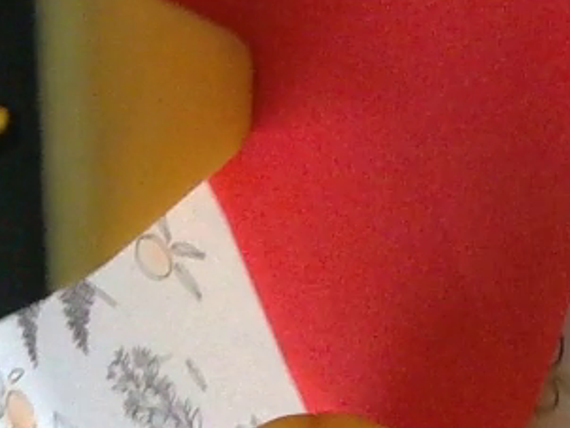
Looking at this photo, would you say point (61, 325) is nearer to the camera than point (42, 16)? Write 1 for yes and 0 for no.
0
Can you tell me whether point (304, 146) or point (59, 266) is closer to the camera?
point (59, 266)
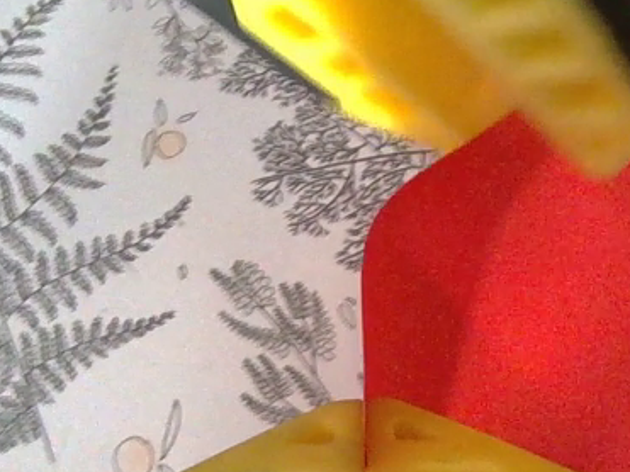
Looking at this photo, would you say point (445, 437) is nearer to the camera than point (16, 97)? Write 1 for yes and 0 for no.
1
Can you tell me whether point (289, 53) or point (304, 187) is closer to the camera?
point (289, 53)
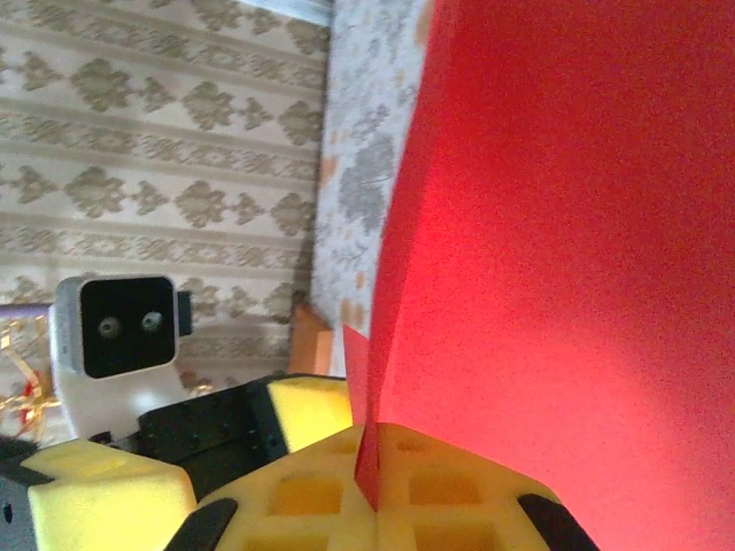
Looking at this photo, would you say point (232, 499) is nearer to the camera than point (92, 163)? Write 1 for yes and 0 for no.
1
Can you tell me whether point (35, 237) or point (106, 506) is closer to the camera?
point (106, 506)
